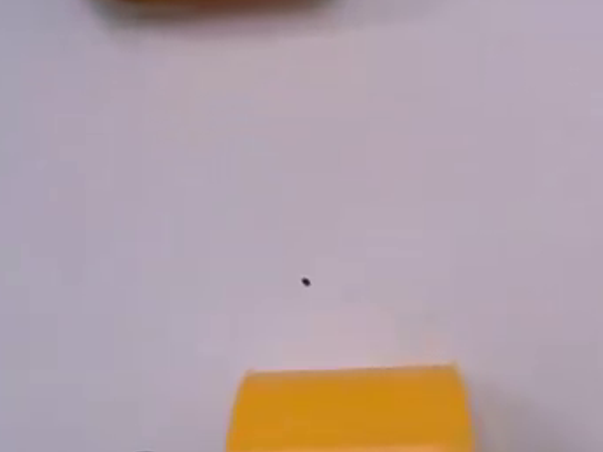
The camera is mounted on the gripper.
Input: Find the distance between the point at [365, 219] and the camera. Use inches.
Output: roughly 5.0 in
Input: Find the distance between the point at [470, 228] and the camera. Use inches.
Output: roughly 4.9 in
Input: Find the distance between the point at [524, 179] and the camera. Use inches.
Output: roughly 5.0 in
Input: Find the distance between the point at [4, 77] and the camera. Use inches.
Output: roughly 6.1 in
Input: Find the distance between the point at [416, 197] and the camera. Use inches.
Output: roughly 5.1 in
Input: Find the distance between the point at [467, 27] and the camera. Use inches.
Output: roughly 5.9 in
